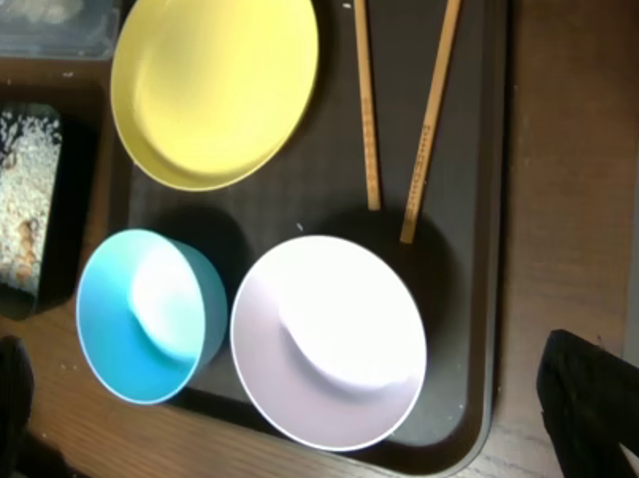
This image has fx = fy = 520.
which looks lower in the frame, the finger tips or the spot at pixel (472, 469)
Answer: The spot at pixel (472, 469) is lower in the frame.
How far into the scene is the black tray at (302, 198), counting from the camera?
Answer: Estimated at 35 centimeters.
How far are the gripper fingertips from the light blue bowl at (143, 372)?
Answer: The fingertips are 32 centimeters from the light blue bowl at (143, 372).
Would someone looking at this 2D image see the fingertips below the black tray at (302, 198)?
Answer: Yes.
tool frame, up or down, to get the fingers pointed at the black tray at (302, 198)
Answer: In the gripper's own frame, pointing straight at the black tray at (302, 198) requires the gripper to move down.
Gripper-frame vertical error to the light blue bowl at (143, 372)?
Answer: In the tool frame, the vertical correction needed to align with the light blue bowl at (143, 372) is 21 centimeters down.
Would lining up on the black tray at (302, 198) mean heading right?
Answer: Yes
